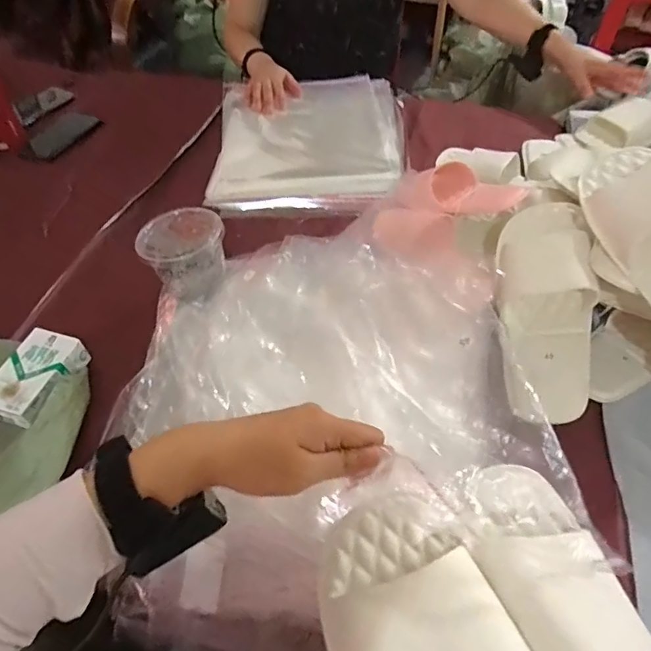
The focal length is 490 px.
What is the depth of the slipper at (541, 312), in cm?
57.7
